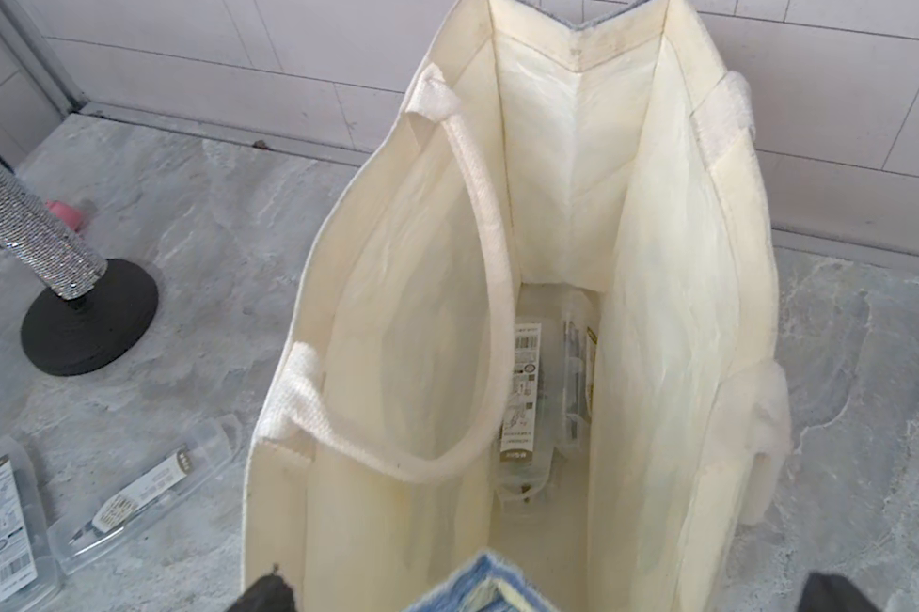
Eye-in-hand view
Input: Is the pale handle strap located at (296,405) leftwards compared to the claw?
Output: yes
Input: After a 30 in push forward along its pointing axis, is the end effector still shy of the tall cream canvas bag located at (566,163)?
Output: no
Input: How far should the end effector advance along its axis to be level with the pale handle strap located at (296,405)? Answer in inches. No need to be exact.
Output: 5
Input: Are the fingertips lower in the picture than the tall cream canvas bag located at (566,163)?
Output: yes
